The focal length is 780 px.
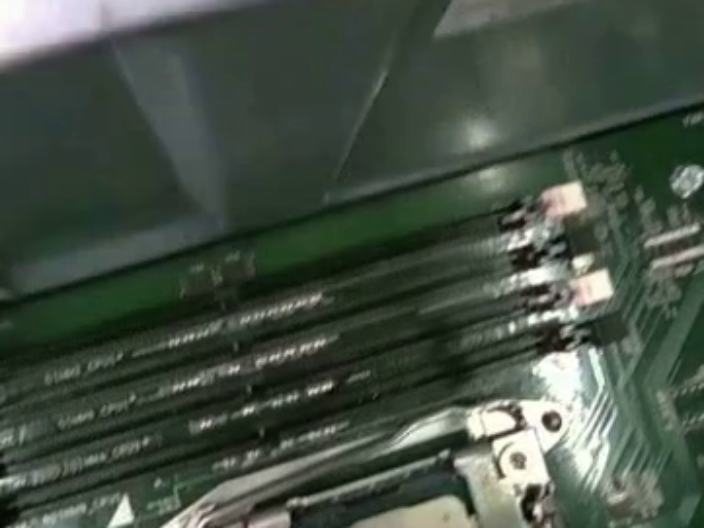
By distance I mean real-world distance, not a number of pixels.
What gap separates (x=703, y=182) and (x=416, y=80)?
0.126 m

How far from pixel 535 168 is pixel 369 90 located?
101mm

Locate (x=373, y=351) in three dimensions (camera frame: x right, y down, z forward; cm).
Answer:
(0.5, 2.1, 18.2)

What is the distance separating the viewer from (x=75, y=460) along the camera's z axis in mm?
173

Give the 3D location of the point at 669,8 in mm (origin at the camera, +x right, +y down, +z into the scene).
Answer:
(42, -33, 103)

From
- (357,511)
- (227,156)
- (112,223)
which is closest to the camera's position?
(227,156)

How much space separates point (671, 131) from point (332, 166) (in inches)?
4.07

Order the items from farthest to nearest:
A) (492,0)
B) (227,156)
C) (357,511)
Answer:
(357,511)
(227,156)
(492,0)

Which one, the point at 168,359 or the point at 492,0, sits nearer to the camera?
the point at 492,0

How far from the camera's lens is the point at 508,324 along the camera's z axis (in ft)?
0.609

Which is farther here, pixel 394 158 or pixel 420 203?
pixel 420 203

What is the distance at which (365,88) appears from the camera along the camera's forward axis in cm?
10.0

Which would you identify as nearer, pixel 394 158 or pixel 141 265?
pixel 394 158

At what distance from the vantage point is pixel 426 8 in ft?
0.254

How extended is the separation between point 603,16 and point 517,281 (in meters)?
0.095

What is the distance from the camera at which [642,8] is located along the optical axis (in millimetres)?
101

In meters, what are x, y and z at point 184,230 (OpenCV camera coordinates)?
(-0.036, -0.007, 0.167)

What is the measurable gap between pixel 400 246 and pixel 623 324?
0.176ft

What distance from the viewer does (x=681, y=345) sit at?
0.194 meters

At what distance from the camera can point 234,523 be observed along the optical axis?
17.3 centimetres

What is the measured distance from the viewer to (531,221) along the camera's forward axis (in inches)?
7.21

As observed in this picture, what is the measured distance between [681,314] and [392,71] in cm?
13.1

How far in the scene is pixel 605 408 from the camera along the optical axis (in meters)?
0.190
